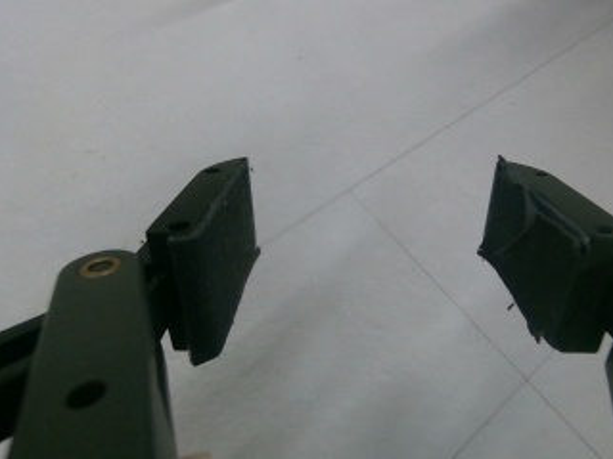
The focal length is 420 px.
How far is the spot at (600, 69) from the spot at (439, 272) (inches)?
6.0 inches.
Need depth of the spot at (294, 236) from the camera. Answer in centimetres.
15.6 centimetres.
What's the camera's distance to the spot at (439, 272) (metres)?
0.148 metres.
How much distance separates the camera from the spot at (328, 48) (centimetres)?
20.5 centimetres.
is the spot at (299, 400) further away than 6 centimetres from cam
Yes.
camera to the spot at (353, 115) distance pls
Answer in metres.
0.184 metres.
